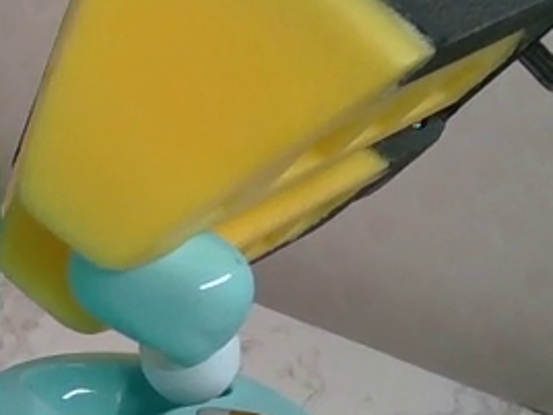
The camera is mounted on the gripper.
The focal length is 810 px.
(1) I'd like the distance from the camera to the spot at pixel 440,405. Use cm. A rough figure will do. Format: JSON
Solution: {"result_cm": 65}
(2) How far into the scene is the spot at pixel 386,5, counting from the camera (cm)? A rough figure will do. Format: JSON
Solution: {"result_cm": 8}
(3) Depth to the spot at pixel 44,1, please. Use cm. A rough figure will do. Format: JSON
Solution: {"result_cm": 76}
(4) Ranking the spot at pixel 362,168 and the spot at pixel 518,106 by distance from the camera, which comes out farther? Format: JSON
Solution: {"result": "spot at pixel 518,106"}
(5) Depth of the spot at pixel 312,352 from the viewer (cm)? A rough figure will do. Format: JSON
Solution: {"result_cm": 68}
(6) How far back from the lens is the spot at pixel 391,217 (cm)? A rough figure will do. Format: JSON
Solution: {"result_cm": 74}
